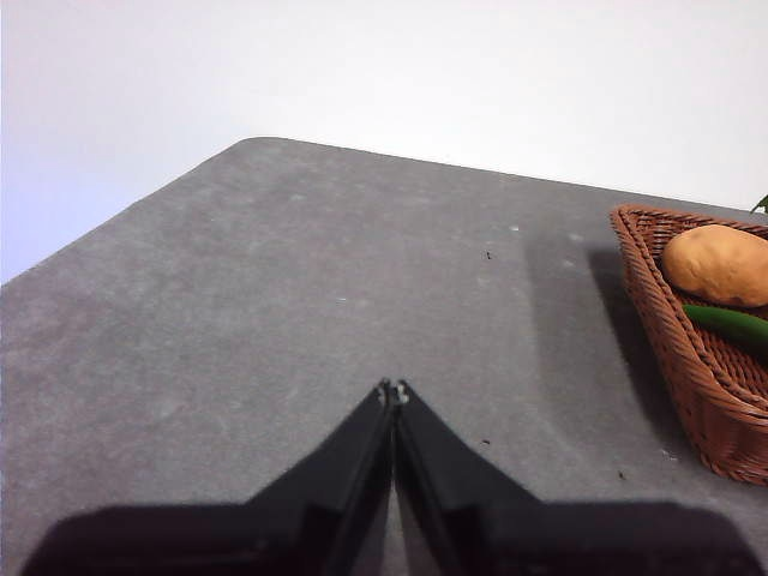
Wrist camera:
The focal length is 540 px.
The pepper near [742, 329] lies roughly thirty-six centimetres from the fingertips.
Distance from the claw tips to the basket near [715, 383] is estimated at twenty-one centimetres.
